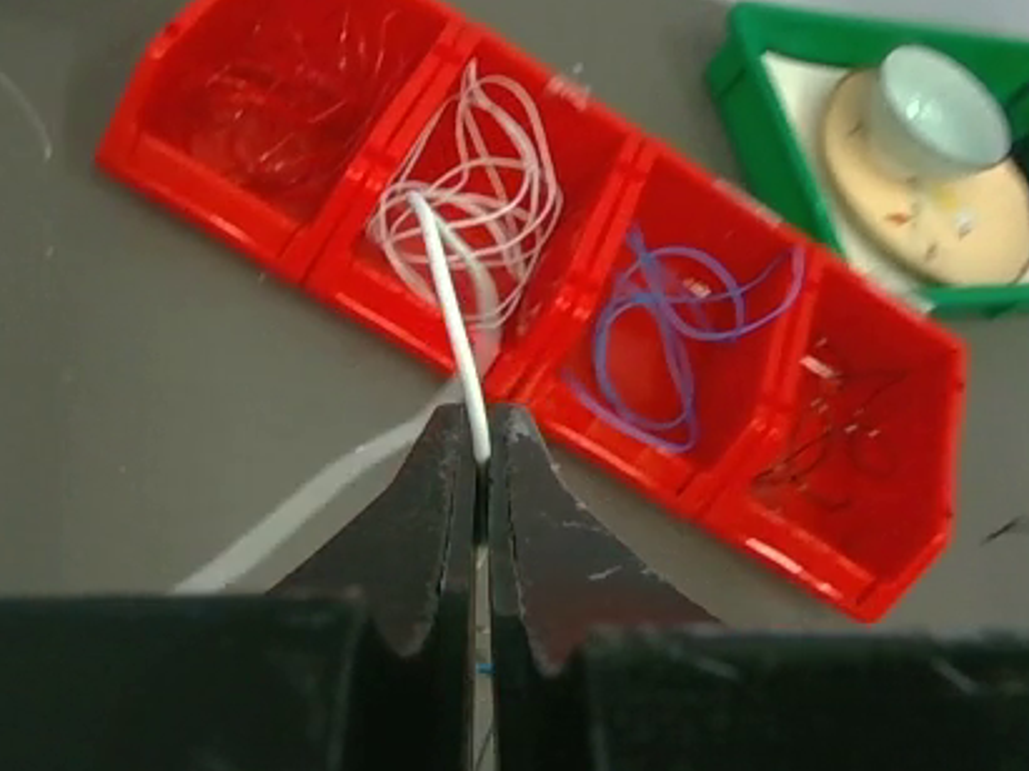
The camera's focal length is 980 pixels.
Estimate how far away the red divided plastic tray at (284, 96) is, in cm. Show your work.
Physical size ≈ 48.1 cm
Edge pixels: (173, 22), (953, 493)
Size in pixels = √((953 - 173)² + (493 - 22)²) = 911 px
Distance = focal length × physical size / size in pixels = 980 × 48.1 / 911 = 51.7 cm
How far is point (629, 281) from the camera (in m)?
0.61
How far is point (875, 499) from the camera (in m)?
0.58
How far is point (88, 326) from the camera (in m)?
0.47
